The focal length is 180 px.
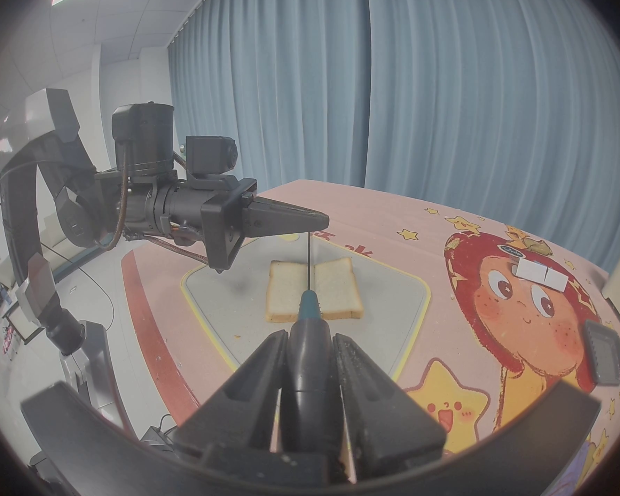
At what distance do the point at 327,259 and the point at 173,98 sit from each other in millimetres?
3570

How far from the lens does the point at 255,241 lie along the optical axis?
28.5cm

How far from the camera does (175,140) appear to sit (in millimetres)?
2257

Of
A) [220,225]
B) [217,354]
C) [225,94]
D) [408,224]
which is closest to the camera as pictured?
[220,225]

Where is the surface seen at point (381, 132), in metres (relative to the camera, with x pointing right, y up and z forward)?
(0.365, 0.587, 0.782)

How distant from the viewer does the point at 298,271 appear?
20.7cm

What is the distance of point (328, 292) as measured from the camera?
17.9cm

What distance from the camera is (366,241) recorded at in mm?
274

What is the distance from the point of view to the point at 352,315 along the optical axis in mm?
161

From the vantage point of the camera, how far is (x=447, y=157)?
2.205 ft

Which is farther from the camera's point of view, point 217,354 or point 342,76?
point 342,76

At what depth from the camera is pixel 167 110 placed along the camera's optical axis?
0.335 ft

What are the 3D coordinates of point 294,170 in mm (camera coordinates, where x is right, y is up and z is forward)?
(-117, 585, 1303)

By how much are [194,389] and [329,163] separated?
3.812ft

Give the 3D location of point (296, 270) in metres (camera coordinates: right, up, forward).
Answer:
(-0.016, -0.026, 0.207)

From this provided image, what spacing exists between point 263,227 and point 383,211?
302 millimetres

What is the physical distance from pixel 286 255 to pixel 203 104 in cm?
235.8

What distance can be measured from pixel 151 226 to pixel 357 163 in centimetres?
102.3

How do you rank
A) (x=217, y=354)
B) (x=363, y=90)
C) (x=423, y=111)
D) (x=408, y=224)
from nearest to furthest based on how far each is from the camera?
(x=217, y=354) < (x=408, y=224) < (x=423, y=111) < (x=363, y=90)

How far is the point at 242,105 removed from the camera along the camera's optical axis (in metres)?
1.223

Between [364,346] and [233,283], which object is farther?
[233,283]

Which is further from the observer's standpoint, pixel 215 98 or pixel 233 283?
pixel 215 98

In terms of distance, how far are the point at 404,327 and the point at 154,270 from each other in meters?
0.342
